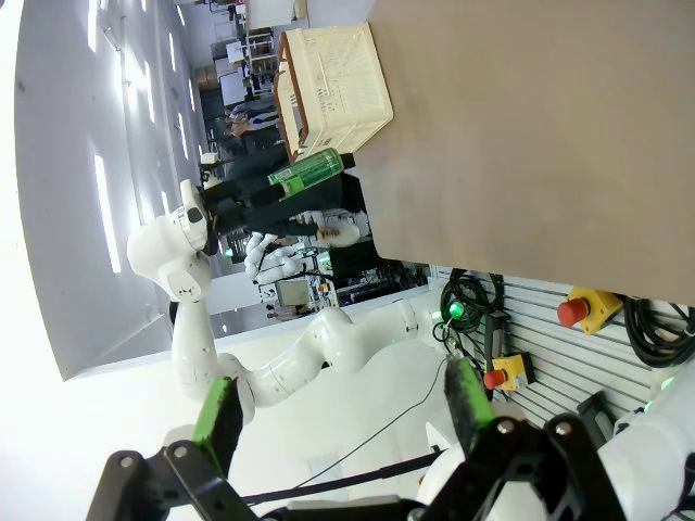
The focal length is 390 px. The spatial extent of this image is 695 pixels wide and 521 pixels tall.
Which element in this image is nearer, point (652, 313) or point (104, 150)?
point (652, 313)

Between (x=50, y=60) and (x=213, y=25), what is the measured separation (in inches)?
165.79

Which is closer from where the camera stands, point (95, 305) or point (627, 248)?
point (627, 248)

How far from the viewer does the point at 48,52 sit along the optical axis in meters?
2.048

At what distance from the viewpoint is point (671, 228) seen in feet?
0.882

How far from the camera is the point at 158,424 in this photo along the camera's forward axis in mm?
1972

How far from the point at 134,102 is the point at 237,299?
3541 mm

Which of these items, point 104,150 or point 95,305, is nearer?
point 95,305

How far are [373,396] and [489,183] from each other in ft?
5.127

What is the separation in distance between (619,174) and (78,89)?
3.854m

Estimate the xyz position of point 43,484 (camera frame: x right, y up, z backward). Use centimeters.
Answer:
(-220.1, -156.6, -188.2)

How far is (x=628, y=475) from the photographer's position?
0.792 feet

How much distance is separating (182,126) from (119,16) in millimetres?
2139

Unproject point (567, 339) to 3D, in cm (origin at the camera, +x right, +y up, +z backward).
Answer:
(41.5, -13.1, -64.5)

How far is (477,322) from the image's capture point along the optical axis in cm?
93.2

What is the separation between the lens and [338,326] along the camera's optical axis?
986 mm

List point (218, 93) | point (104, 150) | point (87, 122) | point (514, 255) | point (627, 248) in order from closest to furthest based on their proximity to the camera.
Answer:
point (627, 248) < point (514, 255) < point (87, 122) < point (104, 150) < point (218, 93)

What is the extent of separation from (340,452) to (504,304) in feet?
4.721

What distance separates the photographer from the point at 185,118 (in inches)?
218.61

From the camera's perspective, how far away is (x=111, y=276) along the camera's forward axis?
3.005 metres

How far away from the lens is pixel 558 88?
1.182 ft

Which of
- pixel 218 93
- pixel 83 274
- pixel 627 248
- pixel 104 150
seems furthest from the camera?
pixel 218 93

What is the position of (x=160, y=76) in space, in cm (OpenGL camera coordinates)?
(-271.3, 280.5, -473.8)
